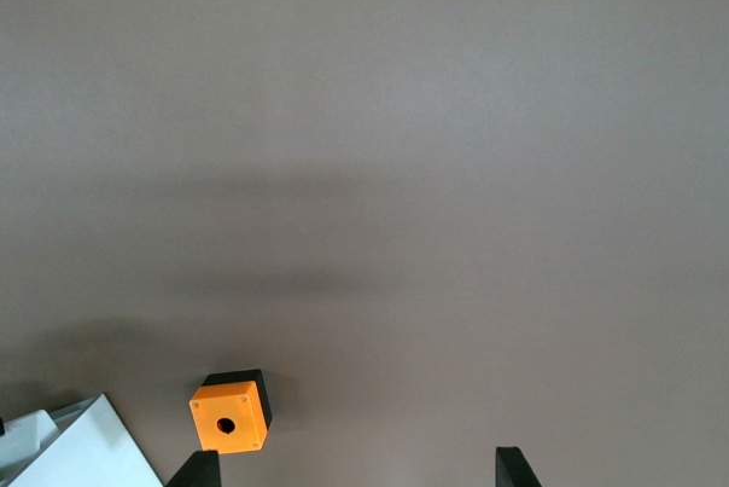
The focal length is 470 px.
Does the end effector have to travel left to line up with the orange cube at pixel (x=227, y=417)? yes
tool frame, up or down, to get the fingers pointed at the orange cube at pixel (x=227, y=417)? down
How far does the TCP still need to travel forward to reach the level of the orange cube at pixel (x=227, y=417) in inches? 14.8
